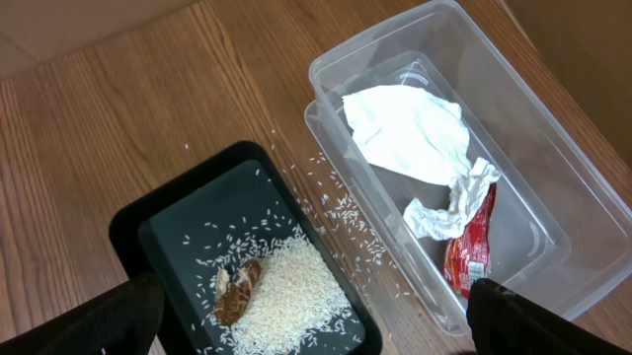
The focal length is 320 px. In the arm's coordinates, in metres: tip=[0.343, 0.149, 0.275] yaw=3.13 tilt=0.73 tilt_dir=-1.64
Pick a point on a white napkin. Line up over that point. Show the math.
White napkin: at (411, 134)
Spot straight below the gripper: (301, 273)
Offset right in the picture ≈ 0.129 m
Offset up in the picture ≈ 0.164 m
Picture right, in the arm's axes = (cos(yaw), sin(yaw)) = (cos(3.13), sin(3.13)) = (-1.000, 0.012)
Picture up, in the arm's axes = (-sin(yaw), cos(yaw)) = (-0.012, -1.000)
Move = offset right × picture right + offset up × picture up = 0.129 × (-1.000, 0.012) + 0.164 × (-0.012, -1.000) = (-0.131, -0.162) m
New position = tip + move = (0.343, 0.149) + (-0.131, -0.162) = (0.212, -0.013) m
Length of the move = √((-0.131)² + (-0.162)²) = 0.208 m
Lined up already (within 0.02 m)? 0.208 ≥ 0.02, so no
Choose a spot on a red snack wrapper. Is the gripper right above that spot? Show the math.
Red snack wrapper: at (466, 265)
Spot straight below the gripper: (301, 273)
Offset right in the picture ≈ 0.177 m
Offset up in the picture ≈ 0.009 m
Picture right, in the arm's axes = (cos(yaw), sin(yaw)) = (cos(3.13), sin(3.13)) = (-1.000, 0.012)
Picture up, in the arm's axes = (-sin(yaw), cos(yaw)) = (-0.012, -1.000)
Move = offset right × picture right + offset up × picture up = 0.177 × (-1.000, 0.012) + 0.009 × (-0.012, -1.000) = (-0.177, -0.007) m
New position = tip + move = (0.343, 0.149) + (-0.177, -0.007) = (0.166, 0.142) m
Length of the move = √((-0.177)² + (-0.007)²) = 0.177 m
Lined up (within 0.02 m)? 0.177 ≥ 0.02, so no
